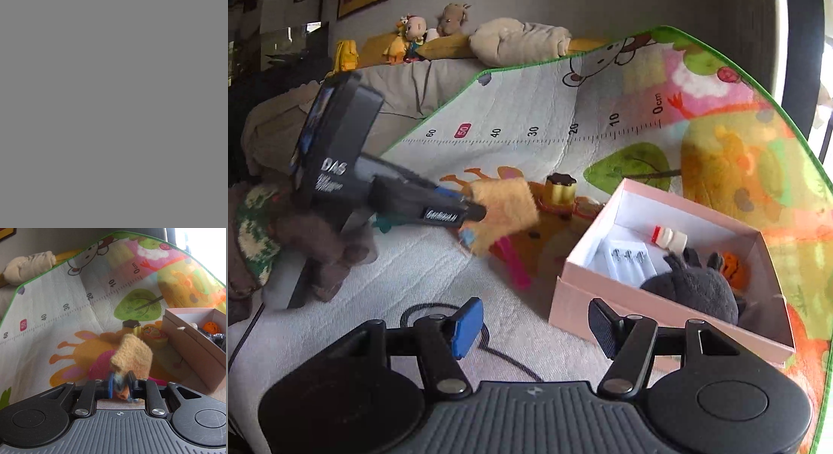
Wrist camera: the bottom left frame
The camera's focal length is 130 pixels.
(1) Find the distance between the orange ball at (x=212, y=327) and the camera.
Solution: about 28.4 cm
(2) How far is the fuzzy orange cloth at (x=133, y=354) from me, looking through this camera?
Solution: about 15.7 cm
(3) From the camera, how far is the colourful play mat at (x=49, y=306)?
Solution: about 47.8 cm
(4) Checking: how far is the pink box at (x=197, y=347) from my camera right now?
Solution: about 18.3 cm
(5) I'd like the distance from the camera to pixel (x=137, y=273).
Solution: about 41.4 cm
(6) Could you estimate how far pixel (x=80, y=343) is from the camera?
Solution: about 27.7 cm
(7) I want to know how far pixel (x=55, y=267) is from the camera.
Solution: about 51.8 cm
